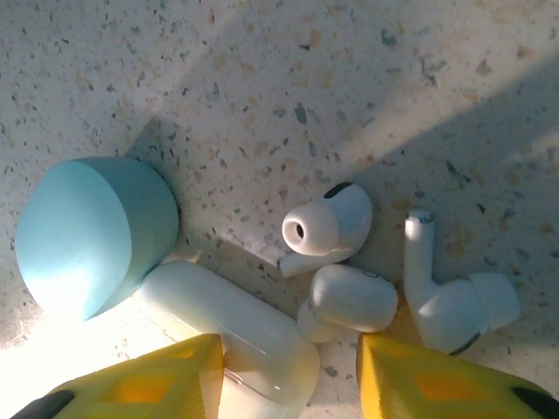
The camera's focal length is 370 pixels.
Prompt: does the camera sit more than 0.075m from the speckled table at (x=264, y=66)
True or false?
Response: True.

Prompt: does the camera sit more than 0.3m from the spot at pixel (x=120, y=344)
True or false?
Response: False.

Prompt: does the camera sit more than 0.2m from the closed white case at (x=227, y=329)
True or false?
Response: False.

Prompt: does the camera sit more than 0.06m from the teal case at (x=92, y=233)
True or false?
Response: True.

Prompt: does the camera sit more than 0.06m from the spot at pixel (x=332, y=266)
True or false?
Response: True.

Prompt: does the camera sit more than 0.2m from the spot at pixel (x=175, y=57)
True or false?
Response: False.

